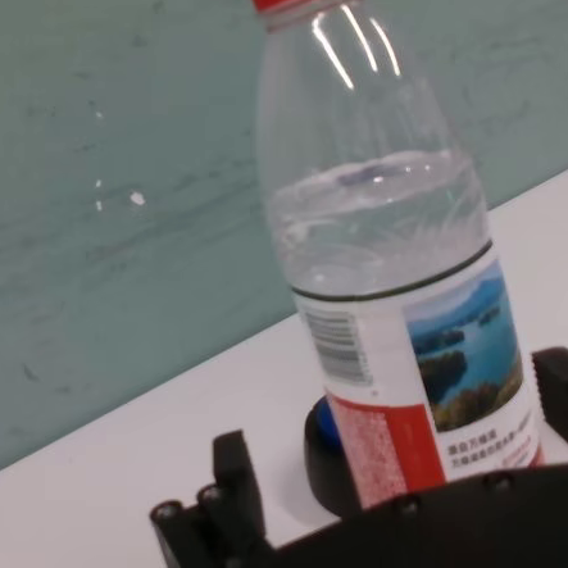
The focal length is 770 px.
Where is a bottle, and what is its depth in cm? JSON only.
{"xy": [372, 190], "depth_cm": 20.9}
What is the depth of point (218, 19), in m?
0.517
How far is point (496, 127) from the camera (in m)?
0.652
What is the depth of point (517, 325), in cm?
45.5
